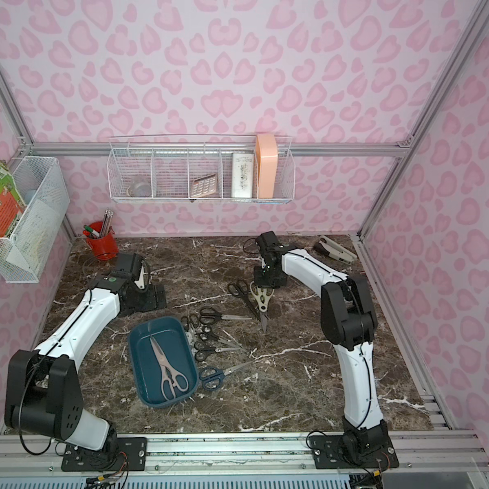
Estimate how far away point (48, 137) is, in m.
0.961
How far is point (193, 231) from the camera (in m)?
1.261
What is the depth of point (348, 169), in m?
1.056
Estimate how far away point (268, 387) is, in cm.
85.5
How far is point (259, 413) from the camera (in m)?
0.810
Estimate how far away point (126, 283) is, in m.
0.640
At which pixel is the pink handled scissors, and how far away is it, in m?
(172, 381), 0.854 m
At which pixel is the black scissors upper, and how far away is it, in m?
(241, 289), 1.061 m
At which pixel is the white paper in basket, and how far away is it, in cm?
(37, 227), 87.0 cm
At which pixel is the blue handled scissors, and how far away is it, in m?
(211, 377), 0.867 m
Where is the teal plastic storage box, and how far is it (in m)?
(173, 335), 0.942 m
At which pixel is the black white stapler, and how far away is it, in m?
(329, 247), 1.160 m
